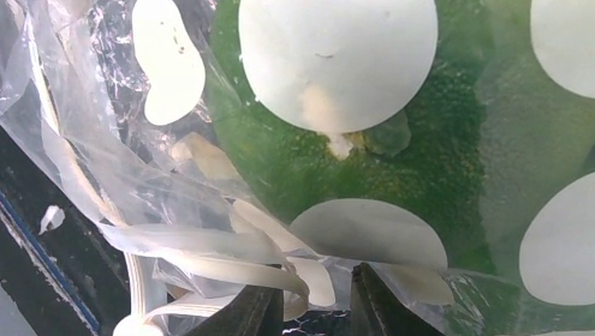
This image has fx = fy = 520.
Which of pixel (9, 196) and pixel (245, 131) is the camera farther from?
Pixel (9, 196)

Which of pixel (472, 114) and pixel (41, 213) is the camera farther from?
Pixel (41, 213)

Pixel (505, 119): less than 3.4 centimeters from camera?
No

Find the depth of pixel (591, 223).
8.9 centimeters

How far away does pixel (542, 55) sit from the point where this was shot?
7.8 centimeters

